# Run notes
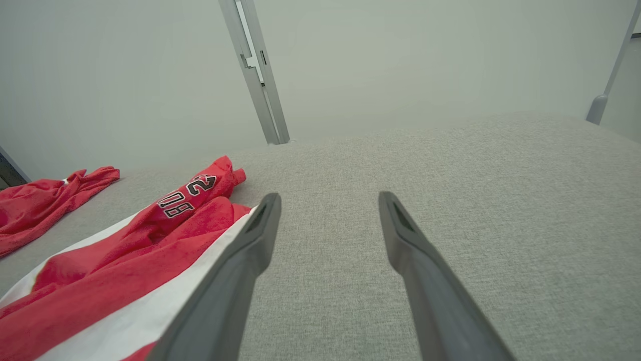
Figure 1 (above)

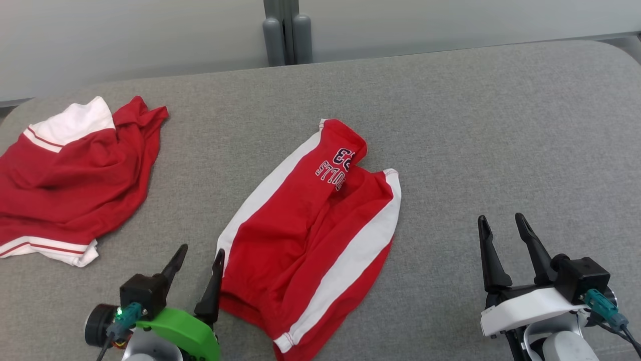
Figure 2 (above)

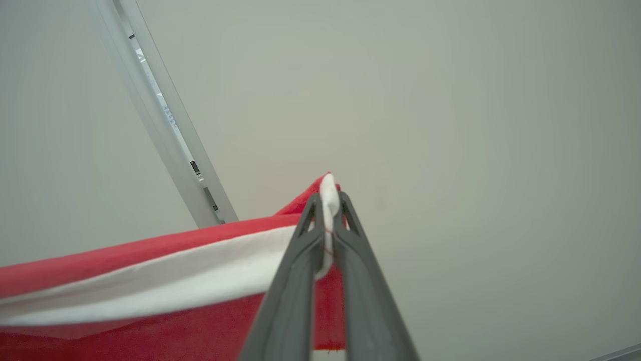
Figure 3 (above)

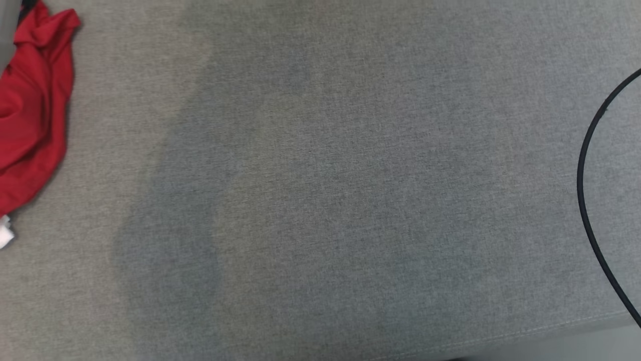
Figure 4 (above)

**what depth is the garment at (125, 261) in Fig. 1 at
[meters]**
Roughly 0.201 meters

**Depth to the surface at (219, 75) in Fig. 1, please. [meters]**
Roughly 0.679 meters

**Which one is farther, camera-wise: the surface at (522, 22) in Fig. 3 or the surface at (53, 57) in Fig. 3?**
The surface at (53, 57) in Fig. 3

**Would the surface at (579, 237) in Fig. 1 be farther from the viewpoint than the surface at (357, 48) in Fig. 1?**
No

